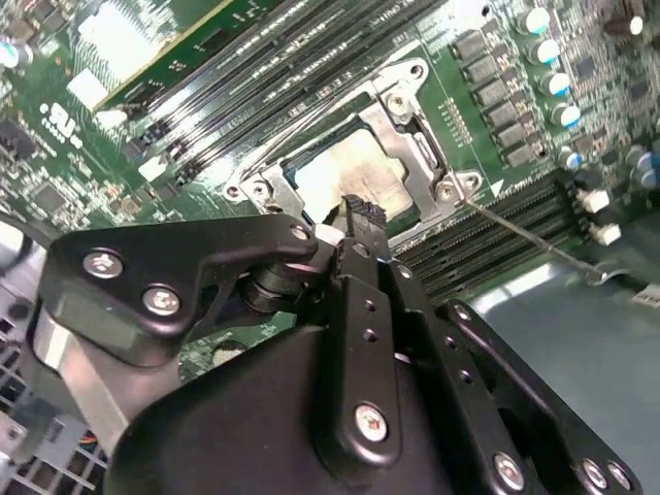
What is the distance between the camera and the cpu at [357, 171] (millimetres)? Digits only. 176
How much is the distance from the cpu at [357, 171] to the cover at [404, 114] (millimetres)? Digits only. 30
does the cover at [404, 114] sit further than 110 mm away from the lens yes
